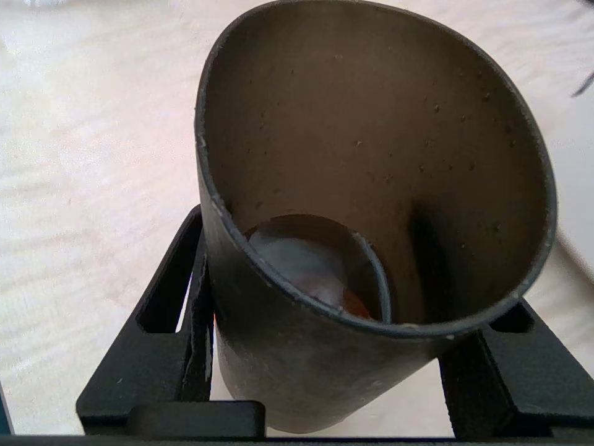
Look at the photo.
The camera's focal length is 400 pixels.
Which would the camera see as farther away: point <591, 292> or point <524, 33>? point <524, 33>
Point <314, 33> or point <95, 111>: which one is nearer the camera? point <314, 33>
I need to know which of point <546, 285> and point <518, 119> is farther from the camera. point <546, 285>
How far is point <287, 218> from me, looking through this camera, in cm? 12.8
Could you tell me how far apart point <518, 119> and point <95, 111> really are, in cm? 27.8
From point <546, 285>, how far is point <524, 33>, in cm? 33.6
